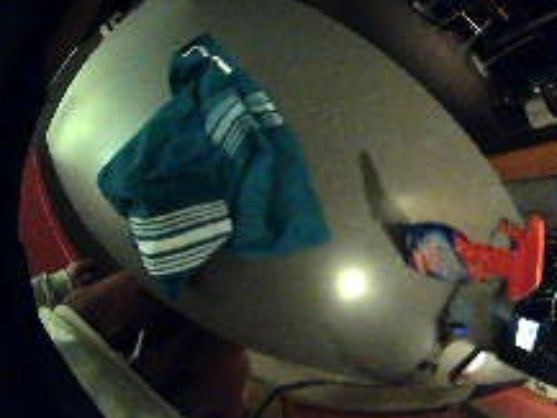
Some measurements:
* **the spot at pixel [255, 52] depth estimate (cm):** 31.5
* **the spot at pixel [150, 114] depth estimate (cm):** 29.0
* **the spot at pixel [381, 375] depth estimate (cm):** 29.9
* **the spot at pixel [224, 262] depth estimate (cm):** 30.7
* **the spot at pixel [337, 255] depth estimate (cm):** 30.6
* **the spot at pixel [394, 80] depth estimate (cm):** 31.5
